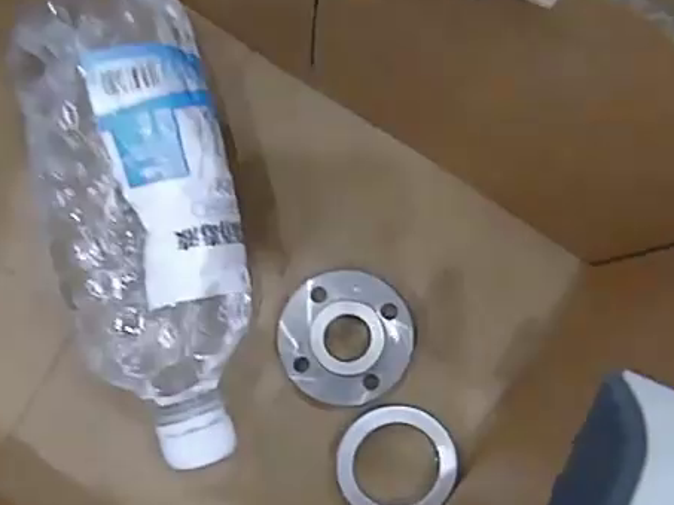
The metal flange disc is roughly 5.8 cm across.
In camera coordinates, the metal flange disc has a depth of 31.1 cm.
